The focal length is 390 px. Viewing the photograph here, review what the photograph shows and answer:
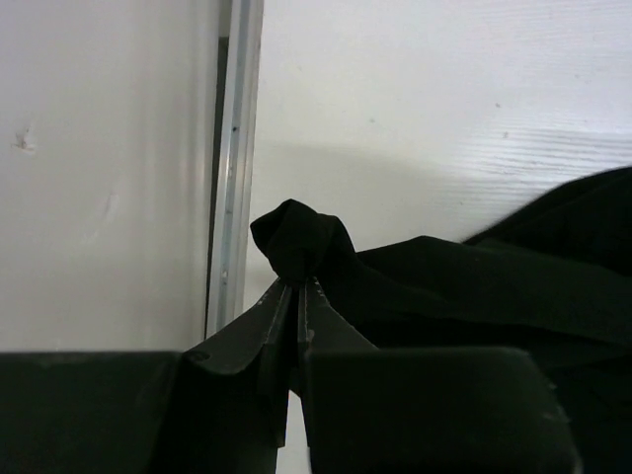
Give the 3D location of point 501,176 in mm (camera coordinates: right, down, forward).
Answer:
(152, -52, 303)

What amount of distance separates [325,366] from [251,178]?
32.2 centimetres

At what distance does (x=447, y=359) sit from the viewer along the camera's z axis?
0.033m

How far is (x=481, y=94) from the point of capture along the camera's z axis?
30.5cm

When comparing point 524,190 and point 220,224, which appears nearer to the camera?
point 524,190

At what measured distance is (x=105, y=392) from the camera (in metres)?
0.031

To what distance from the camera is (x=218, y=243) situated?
0.395m

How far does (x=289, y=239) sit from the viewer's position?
0.136 metres

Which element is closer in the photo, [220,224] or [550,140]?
[550,140]

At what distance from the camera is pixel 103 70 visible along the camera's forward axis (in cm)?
24.0

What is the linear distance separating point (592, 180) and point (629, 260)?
0.070 meters

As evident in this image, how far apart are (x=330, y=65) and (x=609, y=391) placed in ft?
1.057

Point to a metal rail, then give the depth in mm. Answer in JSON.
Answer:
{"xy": [237, 148], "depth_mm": 373}

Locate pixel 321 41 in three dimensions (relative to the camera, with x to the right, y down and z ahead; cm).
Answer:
(1.1, -17.3, 33.0)

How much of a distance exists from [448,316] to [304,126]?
0.645 feet

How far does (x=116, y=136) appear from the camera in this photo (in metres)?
0.256

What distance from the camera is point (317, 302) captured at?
111 mm

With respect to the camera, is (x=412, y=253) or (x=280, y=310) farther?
(x=412, y=253)
